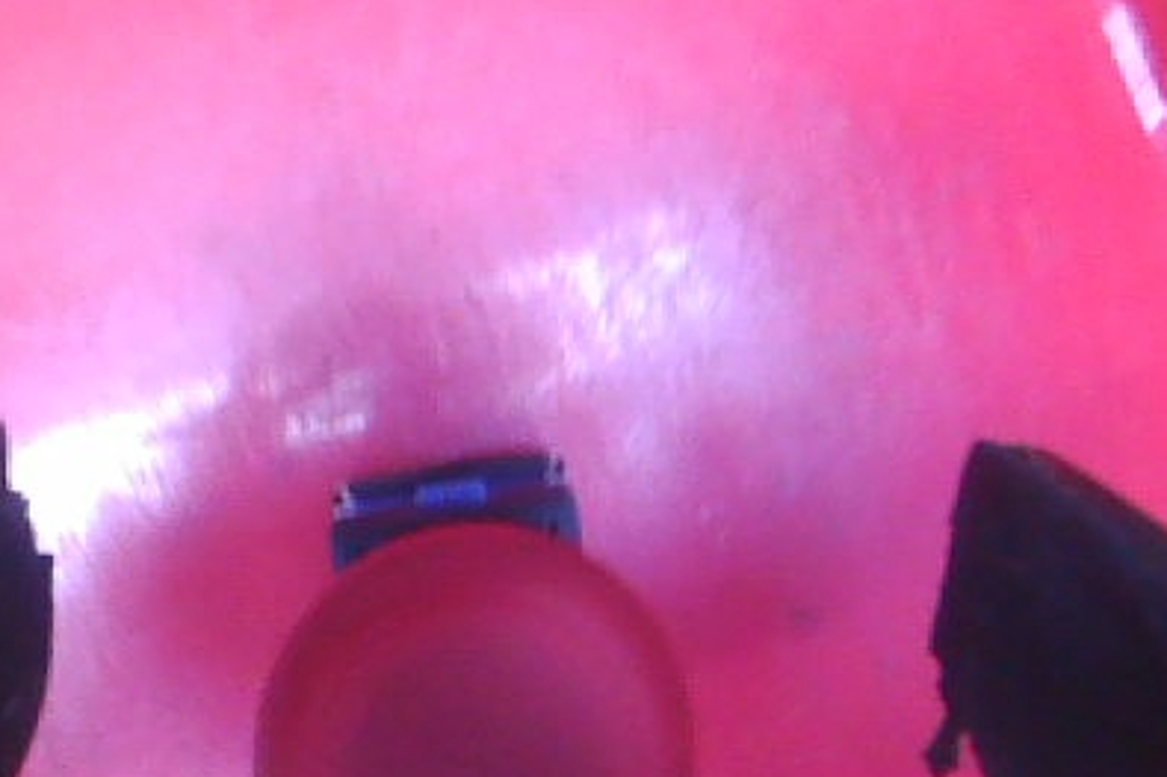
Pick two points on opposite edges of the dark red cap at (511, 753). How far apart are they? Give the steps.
Real span ≈ 3.7 cm
Edge pixels: (258, 753), (689, 753)
Span in the image = 689 − 258 = 431 px
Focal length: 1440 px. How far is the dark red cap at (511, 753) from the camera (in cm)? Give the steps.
Distance from the camera = focal length × real span ÷ span in the image = 1440 × 3.7 ÷ 431 = 12.4 cm
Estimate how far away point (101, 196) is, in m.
0.20
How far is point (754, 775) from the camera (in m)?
0.20
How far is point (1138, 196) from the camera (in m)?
0.21
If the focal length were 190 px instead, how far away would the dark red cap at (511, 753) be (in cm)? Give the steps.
Distance from the camera = focal length × real span ÷ span in the image = 190 × 3.7 ÷ 431 = 1.6 cm
